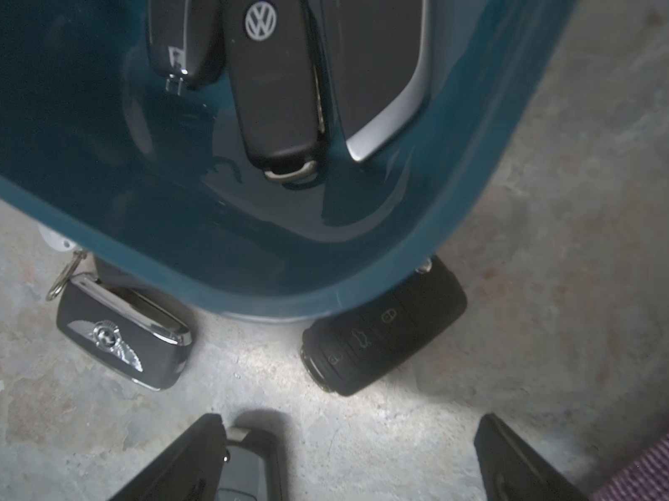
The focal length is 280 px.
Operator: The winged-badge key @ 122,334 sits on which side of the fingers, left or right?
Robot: Left for the winged-badge key @ 122,334.
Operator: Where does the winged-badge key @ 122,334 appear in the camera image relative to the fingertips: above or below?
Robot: The winged-badge key @ 122,334 appears above the fingertips in the camera image.
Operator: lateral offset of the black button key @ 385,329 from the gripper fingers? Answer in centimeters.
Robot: It comes to 1.3 centimeters right.
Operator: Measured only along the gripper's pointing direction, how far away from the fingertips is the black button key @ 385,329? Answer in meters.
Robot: 0.022 meters forward.
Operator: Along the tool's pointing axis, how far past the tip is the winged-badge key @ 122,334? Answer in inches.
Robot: About 1.6 inches along the axis.
